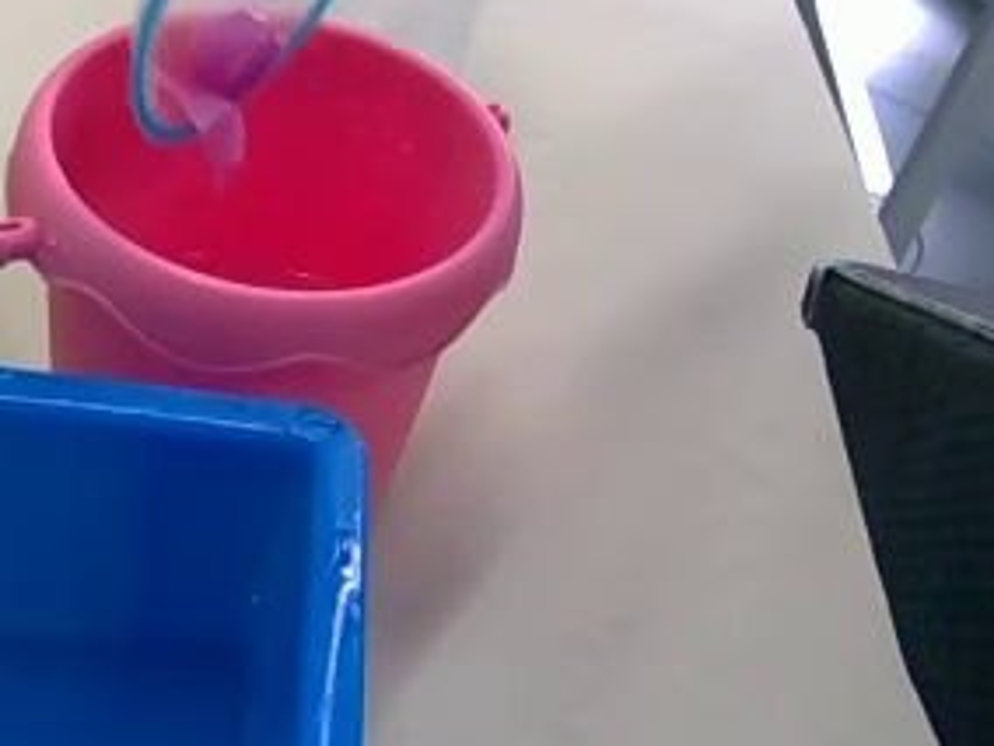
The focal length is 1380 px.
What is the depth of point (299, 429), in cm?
25.6
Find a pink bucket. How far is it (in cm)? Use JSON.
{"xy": [323, 250], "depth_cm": 36.8}
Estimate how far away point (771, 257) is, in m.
0.461
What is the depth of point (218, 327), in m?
0.273
